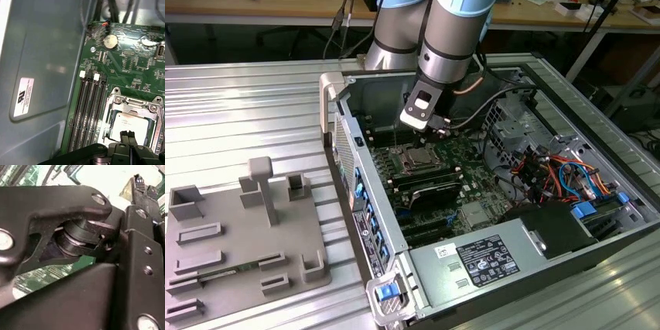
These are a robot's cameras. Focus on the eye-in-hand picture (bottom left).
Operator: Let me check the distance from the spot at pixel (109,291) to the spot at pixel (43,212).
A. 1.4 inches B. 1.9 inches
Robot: A
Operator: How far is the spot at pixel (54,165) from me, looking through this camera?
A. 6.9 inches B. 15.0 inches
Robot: A
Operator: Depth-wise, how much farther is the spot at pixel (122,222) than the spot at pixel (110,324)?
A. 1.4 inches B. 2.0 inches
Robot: B
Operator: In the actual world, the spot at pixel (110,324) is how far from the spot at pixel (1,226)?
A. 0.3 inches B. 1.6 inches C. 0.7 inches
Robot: B
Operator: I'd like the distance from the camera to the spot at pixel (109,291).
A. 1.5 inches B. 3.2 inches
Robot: B
